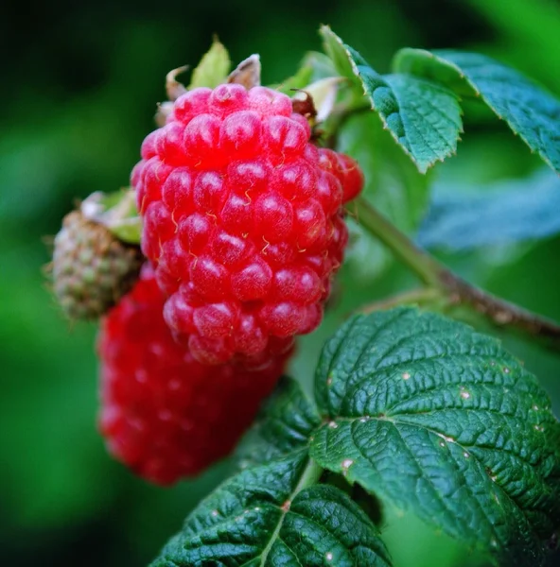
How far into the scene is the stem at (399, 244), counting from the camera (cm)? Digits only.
12
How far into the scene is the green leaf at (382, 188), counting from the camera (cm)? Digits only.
12
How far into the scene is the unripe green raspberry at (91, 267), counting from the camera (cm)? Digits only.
11
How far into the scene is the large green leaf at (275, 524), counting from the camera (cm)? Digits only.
9
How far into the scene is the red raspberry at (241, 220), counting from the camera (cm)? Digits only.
9
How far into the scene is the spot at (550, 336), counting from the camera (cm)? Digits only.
11
